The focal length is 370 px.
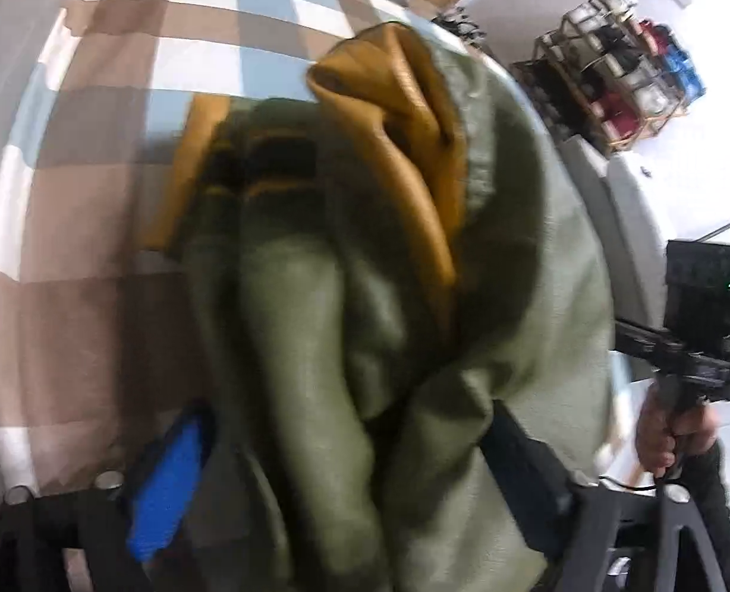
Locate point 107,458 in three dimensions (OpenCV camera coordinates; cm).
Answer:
(-11.5, 7.4, 12.4)

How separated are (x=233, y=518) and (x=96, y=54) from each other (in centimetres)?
32.1

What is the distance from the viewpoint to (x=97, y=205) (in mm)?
156

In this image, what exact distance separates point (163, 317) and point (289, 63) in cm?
23.9

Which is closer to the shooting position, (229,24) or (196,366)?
(196,366)

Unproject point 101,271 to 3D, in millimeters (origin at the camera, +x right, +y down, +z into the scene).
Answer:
(-130, -13, 149)

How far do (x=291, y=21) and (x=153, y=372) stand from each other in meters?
0.348

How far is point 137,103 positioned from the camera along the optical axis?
185 mm

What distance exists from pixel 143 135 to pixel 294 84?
0.134 m

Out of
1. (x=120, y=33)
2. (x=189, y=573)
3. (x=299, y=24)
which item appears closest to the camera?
(x=189, y=573)

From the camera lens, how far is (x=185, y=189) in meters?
0.139

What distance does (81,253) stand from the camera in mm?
145

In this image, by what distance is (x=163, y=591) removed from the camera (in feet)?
0.351

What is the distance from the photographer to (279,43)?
27.2 cm

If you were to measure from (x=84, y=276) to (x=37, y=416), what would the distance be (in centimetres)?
7.4

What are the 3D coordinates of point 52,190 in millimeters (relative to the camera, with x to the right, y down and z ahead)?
(-171, -60, 143)

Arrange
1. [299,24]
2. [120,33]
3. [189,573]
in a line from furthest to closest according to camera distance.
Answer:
[299,24] > [120,33] > [189,573]

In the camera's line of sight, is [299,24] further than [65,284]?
Yes

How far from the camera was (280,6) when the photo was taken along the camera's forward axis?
295 millimetres

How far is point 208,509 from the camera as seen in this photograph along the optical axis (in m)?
0.136

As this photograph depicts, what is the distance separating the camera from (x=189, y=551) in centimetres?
12.3

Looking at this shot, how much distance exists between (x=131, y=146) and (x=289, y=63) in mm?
164

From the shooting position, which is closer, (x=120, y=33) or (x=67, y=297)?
(x=67, y=297)
